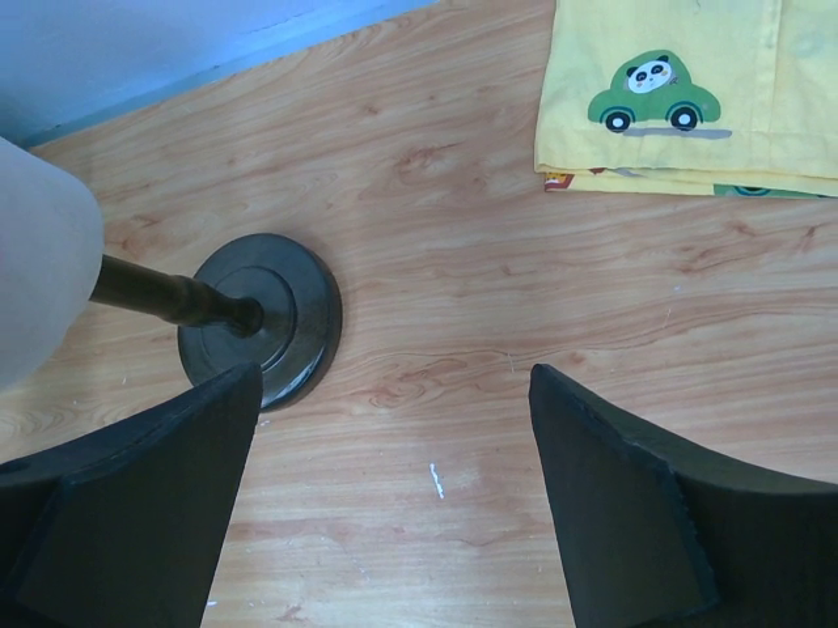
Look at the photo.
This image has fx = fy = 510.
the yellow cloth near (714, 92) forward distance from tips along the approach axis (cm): 26.8
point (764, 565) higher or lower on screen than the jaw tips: lower
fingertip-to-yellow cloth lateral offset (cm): right 21.8
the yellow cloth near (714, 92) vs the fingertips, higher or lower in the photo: higher
